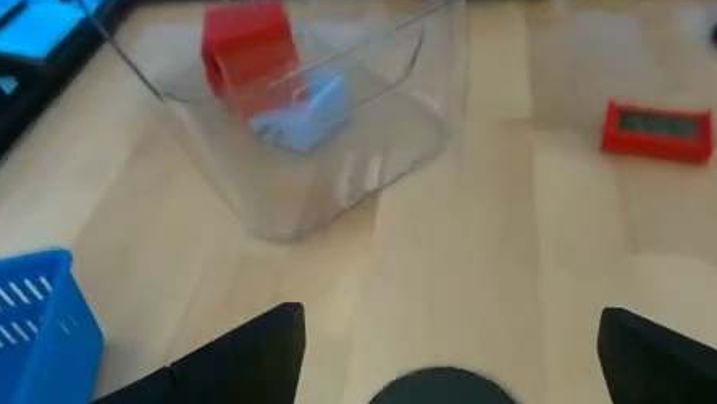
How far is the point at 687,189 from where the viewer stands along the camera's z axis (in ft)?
0.94

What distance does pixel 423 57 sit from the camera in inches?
16.52

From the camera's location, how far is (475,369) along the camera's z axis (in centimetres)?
23.5

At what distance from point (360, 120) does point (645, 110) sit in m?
0.19

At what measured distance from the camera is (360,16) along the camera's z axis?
1.580 ft

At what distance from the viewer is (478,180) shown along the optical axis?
1.047 feet

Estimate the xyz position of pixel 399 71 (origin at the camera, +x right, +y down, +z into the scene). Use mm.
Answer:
(33, -100, 411)

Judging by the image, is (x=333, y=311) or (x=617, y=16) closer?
(x=333, y=311)

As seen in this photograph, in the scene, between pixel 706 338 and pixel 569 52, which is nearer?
pixel 706 338

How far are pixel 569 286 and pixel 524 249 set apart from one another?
0.105 feet

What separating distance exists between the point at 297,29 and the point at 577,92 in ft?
0.82

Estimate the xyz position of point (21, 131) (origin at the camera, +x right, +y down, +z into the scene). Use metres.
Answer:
(-0.259, -0.053, 0.428)

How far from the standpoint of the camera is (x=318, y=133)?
0.36 m

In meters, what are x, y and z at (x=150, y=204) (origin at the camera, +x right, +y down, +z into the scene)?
(-0.133, 0.002, 0.350)

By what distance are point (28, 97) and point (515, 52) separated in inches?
15.15

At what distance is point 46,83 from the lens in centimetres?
45.0

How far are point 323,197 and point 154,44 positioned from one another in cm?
27.7

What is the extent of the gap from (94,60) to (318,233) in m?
0.32

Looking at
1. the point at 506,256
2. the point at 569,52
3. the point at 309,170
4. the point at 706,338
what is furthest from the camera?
the point at 569,52

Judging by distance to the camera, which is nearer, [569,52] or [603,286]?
[603,286]

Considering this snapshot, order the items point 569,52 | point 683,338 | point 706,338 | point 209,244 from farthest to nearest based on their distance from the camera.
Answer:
point 569,52 → point 209,244 → point 706,338 → point 683,338

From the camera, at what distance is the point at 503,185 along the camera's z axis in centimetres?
31.3

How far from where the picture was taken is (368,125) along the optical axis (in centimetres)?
37.3
